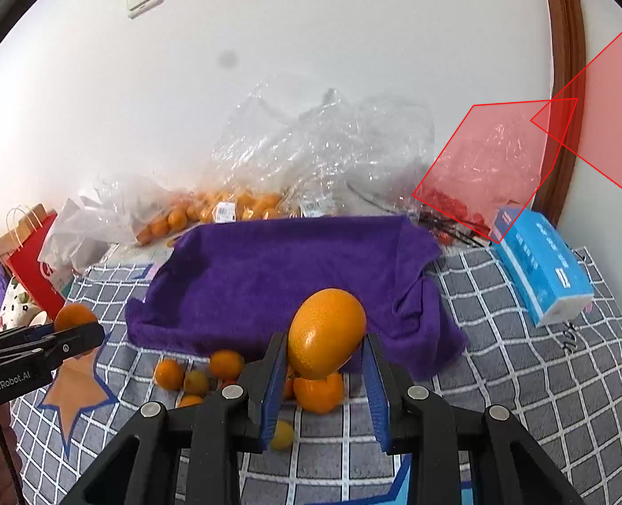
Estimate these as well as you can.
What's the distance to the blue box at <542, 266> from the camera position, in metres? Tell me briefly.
Estimated at 0.220 m.
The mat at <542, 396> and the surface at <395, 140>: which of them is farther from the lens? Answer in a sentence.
It would be the surface at <395, 140>.
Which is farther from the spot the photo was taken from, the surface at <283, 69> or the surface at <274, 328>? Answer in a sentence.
The surface at <283, 69> is further away.
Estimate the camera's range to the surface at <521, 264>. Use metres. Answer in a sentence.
Its depth is about 0.257 m.
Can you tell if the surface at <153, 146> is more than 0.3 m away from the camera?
Yes
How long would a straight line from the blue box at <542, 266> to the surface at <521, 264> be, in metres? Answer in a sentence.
I get 0.037 m.
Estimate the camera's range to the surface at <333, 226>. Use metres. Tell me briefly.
Approximately 0.385 m.
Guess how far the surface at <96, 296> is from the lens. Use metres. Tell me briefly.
Roughly 0.375 m from the viewpoint.
